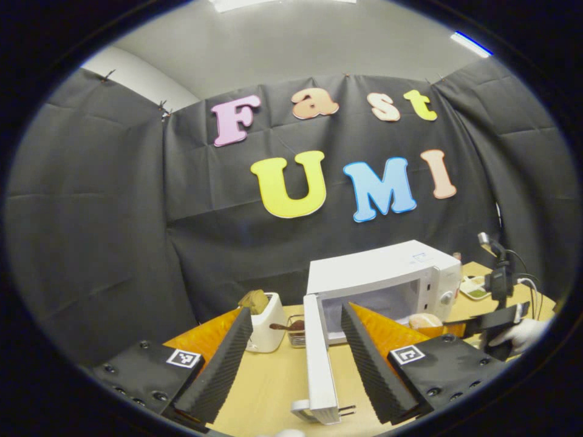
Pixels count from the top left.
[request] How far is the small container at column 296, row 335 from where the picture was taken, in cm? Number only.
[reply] 50.8
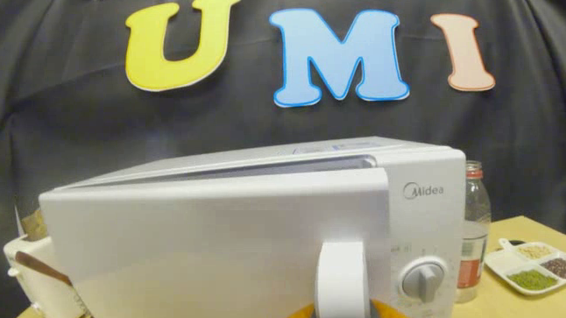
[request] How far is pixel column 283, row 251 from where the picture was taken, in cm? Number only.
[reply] 12.2
